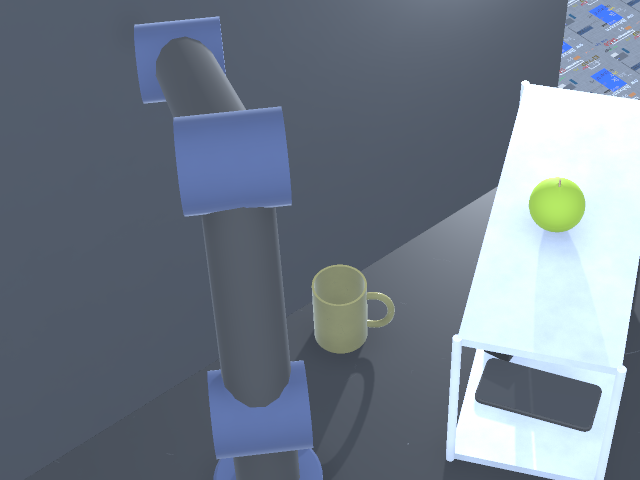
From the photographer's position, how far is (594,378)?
1750 millimetres

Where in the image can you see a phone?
(538, 394)

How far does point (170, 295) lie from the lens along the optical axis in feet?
7.166

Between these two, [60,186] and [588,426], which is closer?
[588,426]

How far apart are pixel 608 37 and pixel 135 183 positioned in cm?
180.8

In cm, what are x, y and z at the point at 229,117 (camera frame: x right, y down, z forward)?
(-9.1, -12.3, 135.1)

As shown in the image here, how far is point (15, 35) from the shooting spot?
66.31 inches

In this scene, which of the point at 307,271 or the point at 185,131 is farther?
the point at 307,271

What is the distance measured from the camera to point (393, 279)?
189.6 centimetres

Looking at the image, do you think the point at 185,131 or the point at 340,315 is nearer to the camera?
the point at 185,131

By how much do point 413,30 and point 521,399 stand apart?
28.65 inches

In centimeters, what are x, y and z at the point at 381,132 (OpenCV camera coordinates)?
(10.5, -18.3, 229.8)

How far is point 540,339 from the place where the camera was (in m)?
1.510

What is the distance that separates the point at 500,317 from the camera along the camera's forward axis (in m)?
1.534

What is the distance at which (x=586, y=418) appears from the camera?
66.82 inches

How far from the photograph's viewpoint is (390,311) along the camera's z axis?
1.782m

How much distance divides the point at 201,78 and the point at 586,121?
1.749ft

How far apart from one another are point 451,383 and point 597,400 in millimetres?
249
